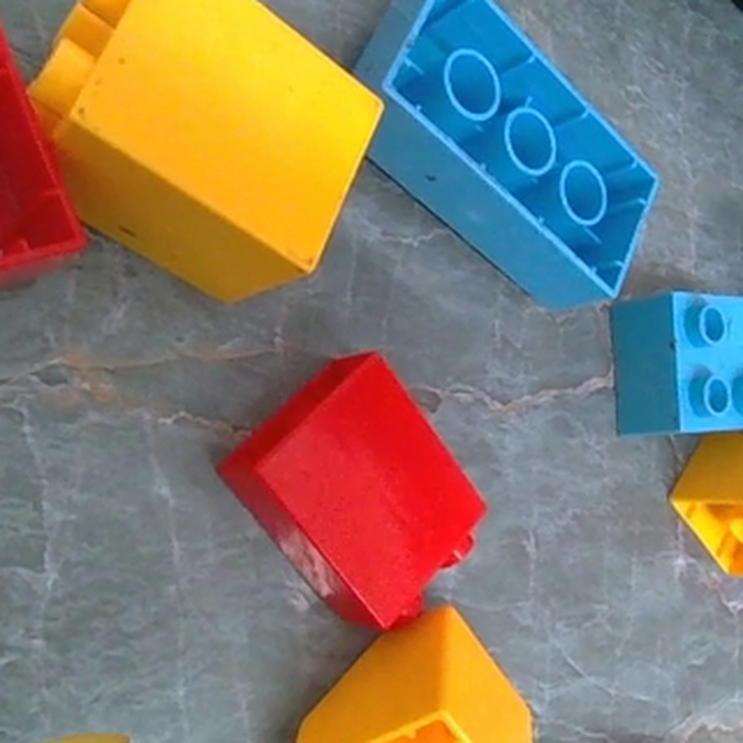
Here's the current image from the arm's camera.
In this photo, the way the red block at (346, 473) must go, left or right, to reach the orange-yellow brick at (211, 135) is left.
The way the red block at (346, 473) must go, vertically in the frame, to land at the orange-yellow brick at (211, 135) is up.
